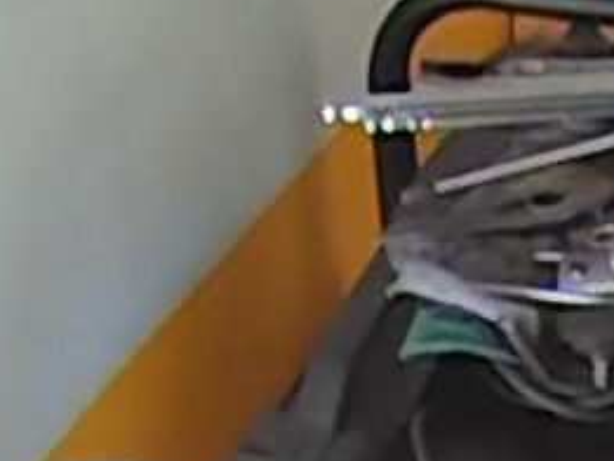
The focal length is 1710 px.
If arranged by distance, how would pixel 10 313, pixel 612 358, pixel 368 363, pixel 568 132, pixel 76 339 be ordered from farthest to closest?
pixel 76 339
pixel 10 313
pixel 368 363
pixel 568 132
pixel 612 358

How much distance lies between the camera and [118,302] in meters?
0.952

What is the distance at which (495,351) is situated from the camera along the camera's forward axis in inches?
22.16

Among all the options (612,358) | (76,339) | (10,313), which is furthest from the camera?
(76,339)

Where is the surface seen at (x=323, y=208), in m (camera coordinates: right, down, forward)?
(0.009, -0.012, 0.934)

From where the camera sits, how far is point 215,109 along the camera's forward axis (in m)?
0.897

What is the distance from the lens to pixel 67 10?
67.7 cm

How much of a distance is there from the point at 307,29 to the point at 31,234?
0.230 meters

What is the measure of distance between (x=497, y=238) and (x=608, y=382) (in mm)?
72

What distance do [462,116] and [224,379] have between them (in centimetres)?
30.0

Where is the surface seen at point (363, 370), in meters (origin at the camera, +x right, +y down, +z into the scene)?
(0.023, 0.058, 0.703)

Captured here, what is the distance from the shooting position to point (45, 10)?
0.654 meters

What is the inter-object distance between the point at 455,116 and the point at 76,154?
224 millimetres

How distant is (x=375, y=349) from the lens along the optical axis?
27.98 inches

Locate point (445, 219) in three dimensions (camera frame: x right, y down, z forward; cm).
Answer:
(5.1, -0.4, 62.2)

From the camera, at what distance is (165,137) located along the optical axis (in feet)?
2.835

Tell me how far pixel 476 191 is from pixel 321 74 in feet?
1.253

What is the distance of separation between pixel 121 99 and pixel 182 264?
0.205 metres

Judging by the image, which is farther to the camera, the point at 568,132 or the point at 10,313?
the point at 10,313

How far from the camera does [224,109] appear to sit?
904mm

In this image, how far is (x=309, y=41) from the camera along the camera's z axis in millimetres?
969

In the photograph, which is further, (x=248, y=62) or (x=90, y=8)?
(x=248, y=62)
